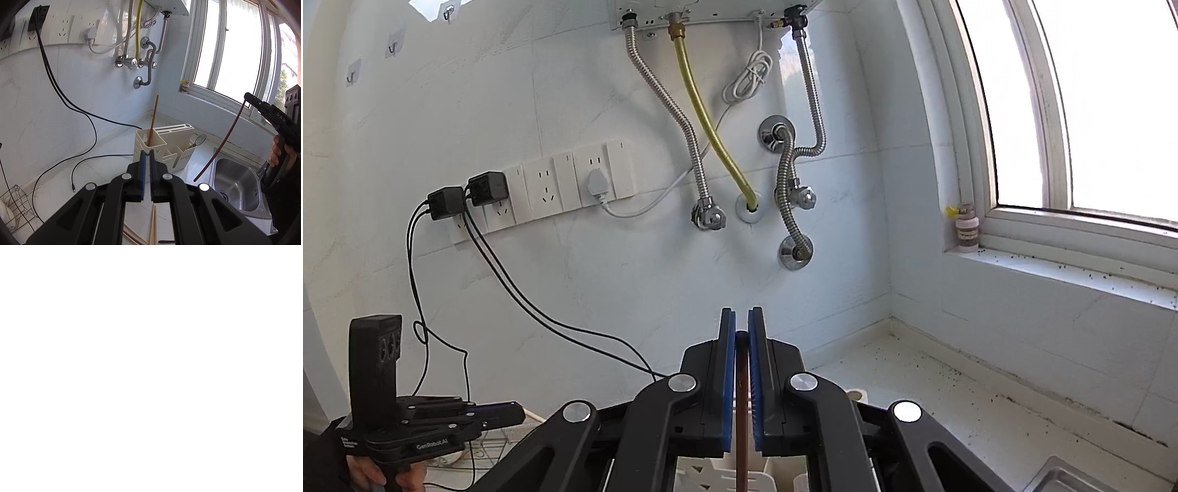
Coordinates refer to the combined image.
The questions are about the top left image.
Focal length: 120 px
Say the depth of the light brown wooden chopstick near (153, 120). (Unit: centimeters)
roughly 33.6 centimeters
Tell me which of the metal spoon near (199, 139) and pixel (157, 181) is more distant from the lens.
the metal spoon near (199, 139)
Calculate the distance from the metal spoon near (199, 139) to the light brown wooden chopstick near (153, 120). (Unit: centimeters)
roughly 18.5 centimeters
